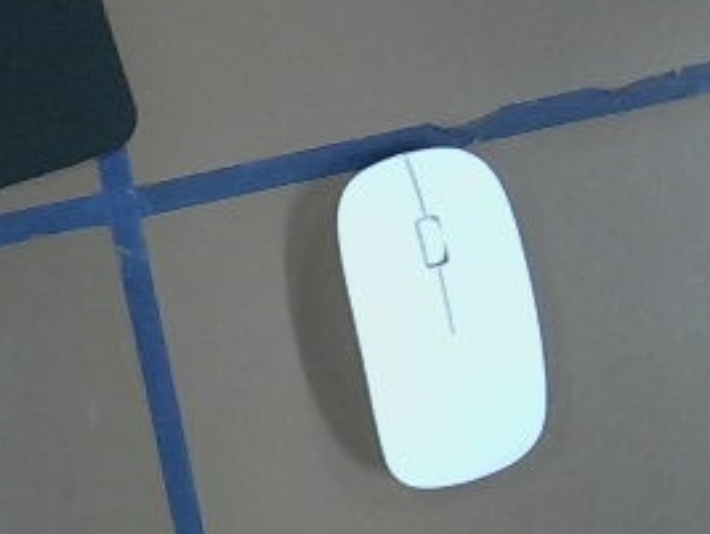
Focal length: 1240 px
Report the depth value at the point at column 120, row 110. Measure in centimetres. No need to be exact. 39 centimetres
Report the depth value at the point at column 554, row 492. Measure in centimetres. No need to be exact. 45 centimetres
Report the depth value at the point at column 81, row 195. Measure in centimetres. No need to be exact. 39 centimetres
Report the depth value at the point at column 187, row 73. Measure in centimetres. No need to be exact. 39 centimetres
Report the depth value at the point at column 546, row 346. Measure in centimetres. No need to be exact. 44 centimetres
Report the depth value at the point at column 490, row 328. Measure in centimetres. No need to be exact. 40 centimetres
